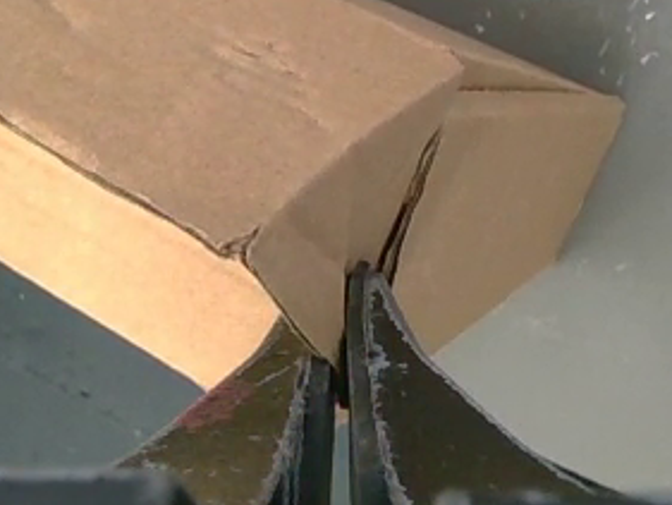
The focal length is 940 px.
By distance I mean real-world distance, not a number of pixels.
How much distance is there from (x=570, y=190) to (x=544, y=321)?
6.3 cm

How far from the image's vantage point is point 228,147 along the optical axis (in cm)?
11.7

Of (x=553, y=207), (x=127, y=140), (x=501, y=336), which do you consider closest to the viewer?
(x=127, y=140)

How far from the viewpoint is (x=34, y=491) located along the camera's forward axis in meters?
0.034

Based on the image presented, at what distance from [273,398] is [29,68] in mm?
60

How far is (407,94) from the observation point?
0.128 meters

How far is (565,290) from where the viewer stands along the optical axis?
0.319 metres

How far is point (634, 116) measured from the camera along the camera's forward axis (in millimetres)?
301

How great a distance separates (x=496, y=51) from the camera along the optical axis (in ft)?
1.017

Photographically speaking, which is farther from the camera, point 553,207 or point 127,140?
point 553,207

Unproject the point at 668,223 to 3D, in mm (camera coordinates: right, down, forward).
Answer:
(108, -9, 302)

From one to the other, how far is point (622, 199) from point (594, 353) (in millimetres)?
53

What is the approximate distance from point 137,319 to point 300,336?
0.060 m

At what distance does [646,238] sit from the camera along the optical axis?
1.002 feet

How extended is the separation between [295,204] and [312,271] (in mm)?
13

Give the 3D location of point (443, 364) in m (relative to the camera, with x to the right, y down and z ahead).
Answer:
(0.039, 0.040, 0.343)

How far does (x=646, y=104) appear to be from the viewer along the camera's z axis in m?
0.299

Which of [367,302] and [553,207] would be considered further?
[553,207]

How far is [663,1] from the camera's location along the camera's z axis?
0.954 ft

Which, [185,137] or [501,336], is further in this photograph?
[501,336]

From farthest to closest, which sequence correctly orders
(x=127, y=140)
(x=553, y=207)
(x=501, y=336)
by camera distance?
(x=501, y=336) > (x=553, y=207) > (x=127, y=140)

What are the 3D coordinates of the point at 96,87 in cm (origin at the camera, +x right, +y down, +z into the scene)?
(-3.2, -2.2, 12.4)
